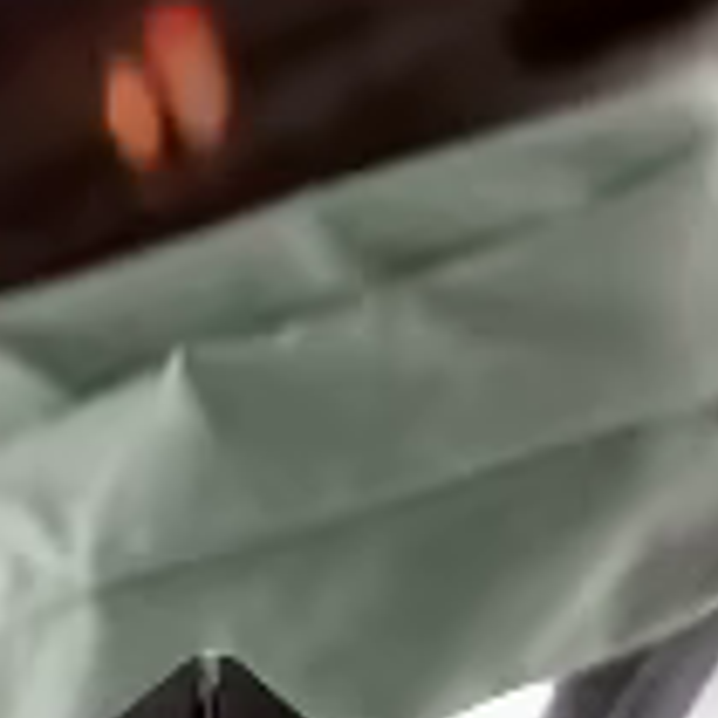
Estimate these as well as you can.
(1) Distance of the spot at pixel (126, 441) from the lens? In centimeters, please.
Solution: 48.7
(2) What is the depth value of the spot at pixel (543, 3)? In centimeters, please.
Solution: 71.5
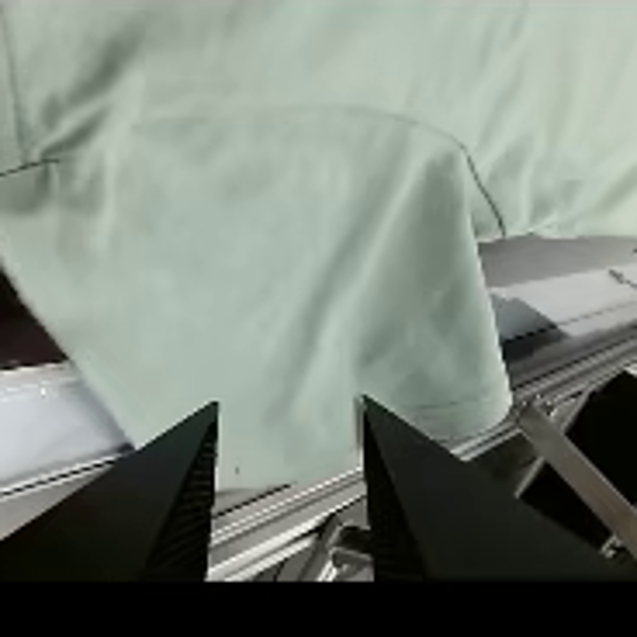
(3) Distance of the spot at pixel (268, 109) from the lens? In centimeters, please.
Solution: 19.5
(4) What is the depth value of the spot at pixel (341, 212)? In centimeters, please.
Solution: 24.4
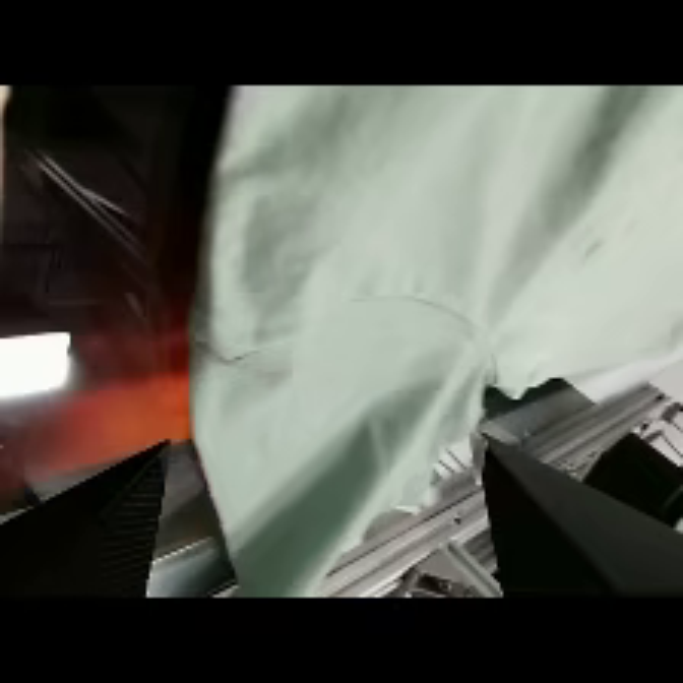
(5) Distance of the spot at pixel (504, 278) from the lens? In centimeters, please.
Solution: 33.5
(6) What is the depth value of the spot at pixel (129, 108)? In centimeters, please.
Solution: 16.5
